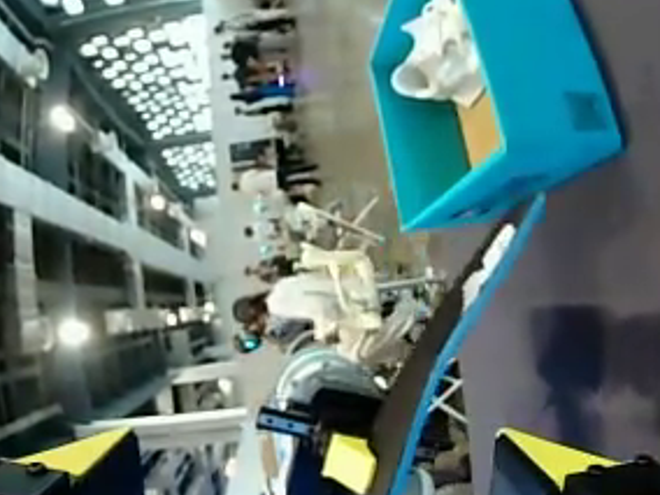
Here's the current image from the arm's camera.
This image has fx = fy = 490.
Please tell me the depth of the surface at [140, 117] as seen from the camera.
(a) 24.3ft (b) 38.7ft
a
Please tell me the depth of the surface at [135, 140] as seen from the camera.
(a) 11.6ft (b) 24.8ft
b
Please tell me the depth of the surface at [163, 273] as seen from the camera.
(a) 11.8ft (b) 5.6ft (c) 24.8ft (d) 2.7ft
c
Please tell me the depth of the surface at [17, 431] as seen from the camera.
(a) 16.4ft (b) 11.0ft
a
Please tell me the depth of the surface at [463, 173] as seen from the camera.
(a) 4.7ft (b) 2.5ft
b
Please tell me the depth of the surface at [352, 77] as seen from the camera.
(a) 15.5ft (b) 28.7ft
a
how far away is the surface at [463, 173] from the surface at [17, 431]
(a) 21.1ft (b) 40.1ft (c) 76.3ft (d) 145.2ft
a
